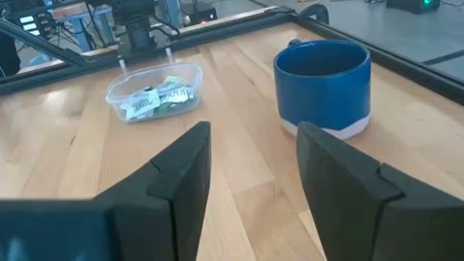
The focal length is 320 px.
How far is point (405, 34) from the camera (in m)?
2.494
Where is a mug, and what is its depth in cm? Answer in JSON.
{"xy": [322, 68], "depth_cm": 38.8}
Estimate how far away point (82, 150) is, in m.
0.421
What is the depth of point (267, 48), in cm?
62.8
